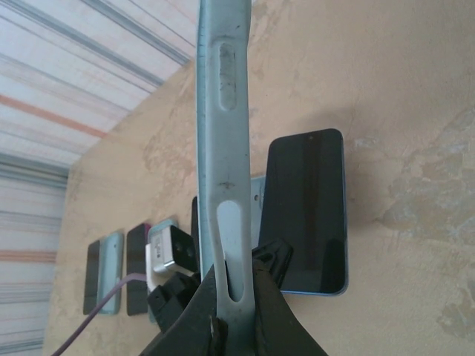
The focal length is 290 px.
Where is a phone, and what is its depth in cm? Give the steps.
Pixel: (304, 209)
Edge pixels: (262, 213), (345, 211)
Size in pixels = √((345 − 262)² + (213 − 211)²) = 83 px
Actual size ≈ 6.9 cm
Depth = focal length × actual size / size in pixels = 290 × 6.9 / 83 = 24.1 cm
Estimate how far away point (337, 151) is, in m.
0.254
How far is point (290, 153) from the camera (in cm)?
27.7
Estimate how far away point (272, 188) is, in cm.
26.8
